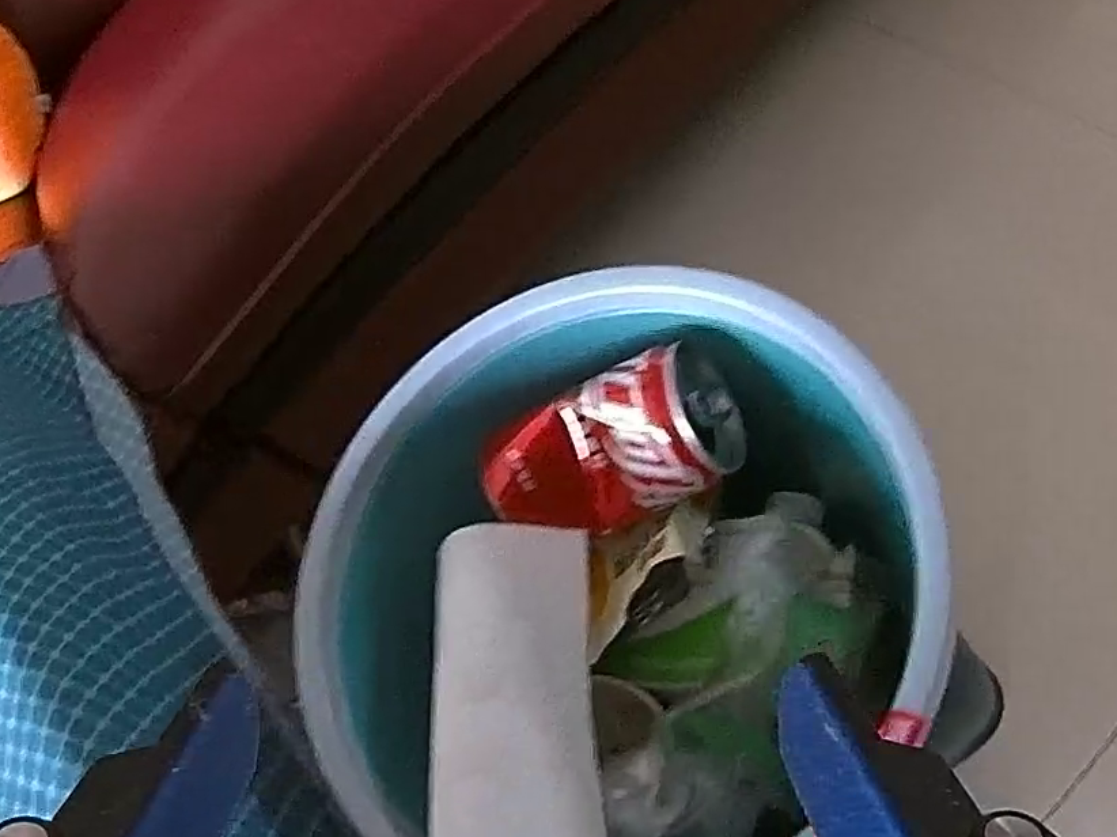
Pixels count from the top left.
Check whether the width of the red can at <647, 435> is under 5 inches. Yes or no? yes
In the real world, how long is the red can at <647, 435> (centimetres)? 10.2
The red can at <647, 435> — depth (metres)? 0.293
